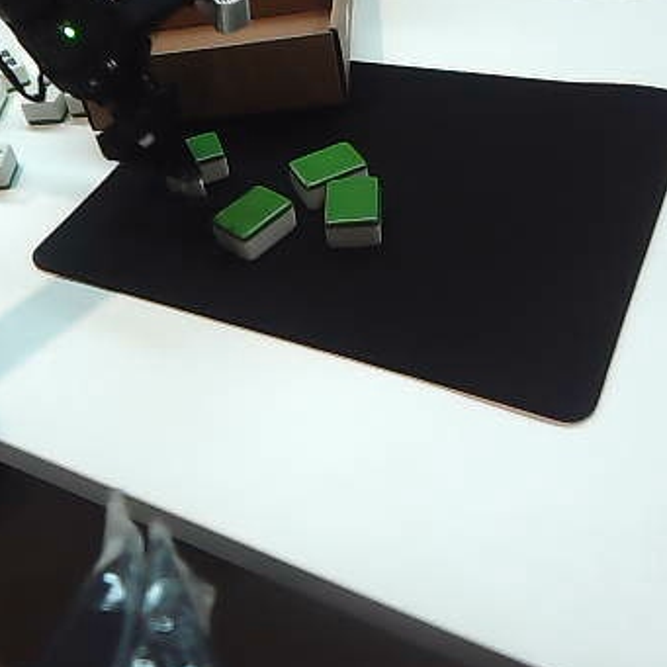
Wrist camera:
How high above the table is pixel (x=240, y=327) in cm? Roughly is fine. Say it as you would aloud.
zero centimetres
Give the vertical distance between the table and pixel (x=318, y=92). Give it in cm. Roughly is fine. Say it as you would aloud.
two centimetres
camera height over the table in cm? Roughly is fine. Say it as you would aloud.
thirty-seven centimetres
